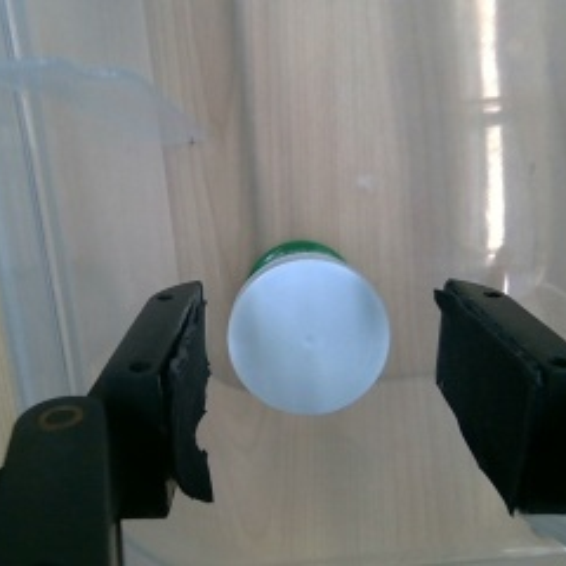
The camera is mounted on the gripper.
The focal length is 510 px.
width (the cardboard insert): Not found
